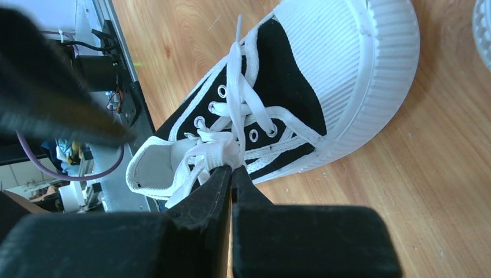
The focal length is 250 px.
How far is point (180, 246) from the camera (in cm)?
4.5
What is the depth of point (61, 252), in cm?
3.1
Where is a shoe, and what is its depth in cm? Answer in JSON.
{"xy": [302, 92], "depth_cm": 13.4}
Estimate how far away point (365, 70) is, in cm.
10.8
